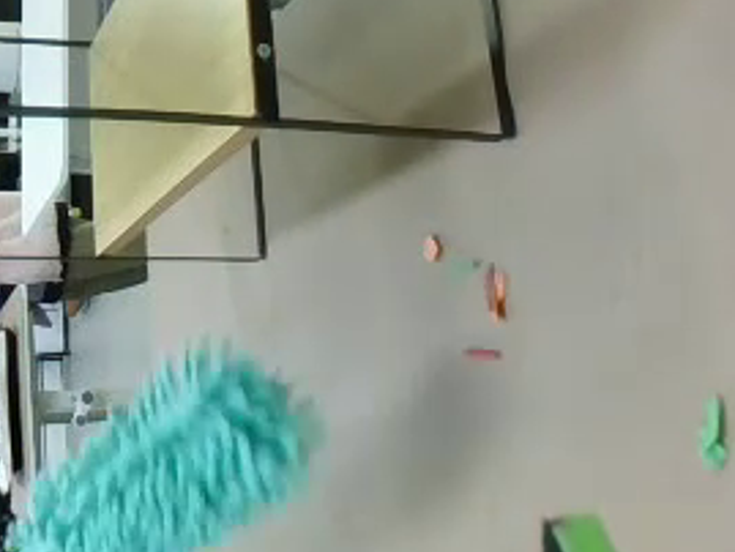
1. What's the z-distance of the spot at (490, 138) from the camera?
~58 cm
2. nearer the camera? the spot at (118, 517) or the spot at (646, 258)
the spot at (646, 258)
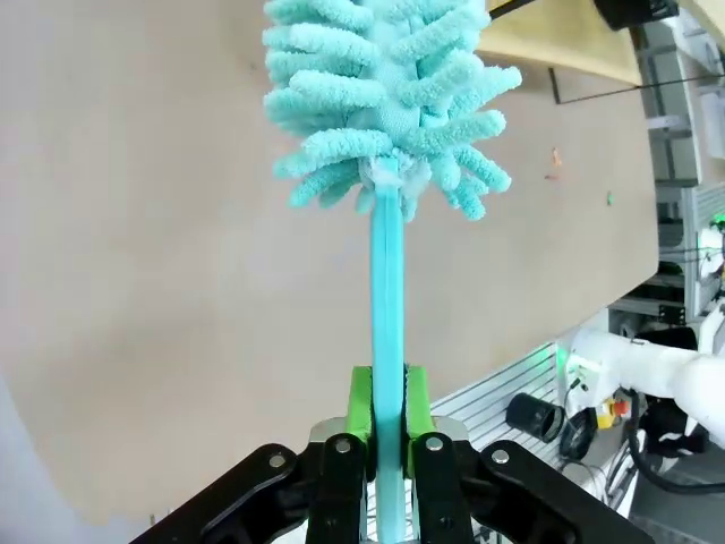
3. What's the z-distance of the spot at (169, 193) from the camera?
~35 cm
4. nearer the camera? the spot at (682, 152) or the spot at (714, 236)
the spot at (714, 236)
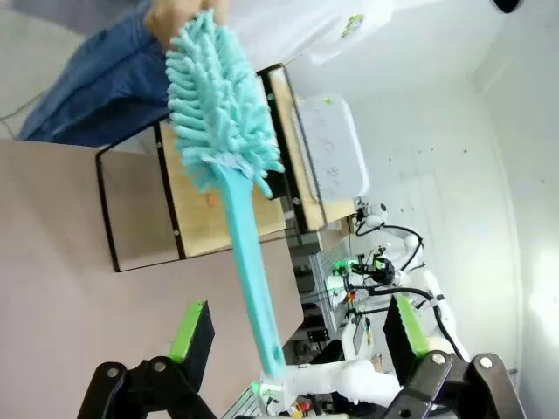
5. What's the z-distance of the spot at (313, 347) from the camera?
~232 cm
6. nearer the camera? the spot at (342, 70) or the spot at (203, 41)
the spot at (203, 41)
